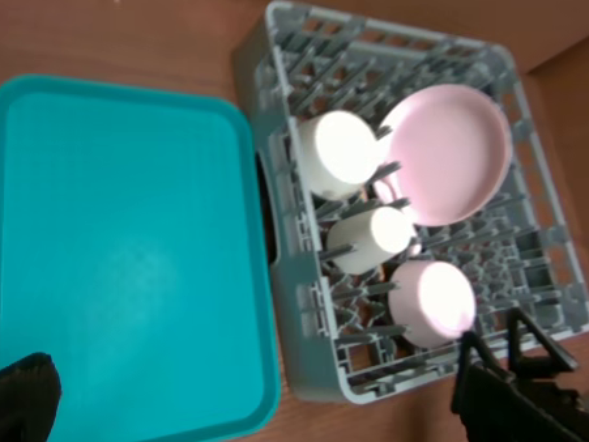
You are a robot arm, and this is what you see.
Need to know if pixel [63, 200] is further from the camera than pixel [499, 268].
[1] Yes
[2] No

2

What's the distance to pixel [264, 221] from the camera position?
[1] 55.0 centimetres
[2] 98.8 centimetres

1

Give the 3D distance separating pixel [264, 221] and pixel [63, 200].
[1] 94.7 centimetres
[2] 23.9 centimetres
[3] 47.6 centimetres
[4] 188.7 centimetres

2

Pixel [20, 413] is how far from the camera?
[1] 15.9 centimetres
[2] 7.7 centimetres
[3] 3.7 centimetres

2

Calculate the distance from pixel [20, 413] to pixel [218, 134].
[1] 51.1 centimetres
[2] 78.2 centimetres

1

